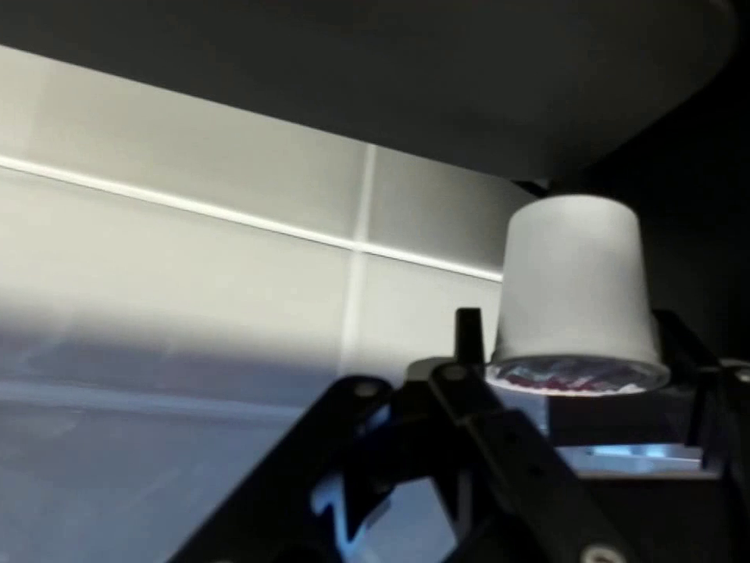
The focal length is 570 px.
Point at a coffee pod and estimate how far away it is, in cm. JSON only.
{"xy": [576, 273], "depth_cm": 15.1}
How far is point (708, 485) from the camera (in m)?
0.094
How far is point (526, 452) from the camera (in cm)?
9.2
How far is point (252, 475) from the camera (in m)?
0.093
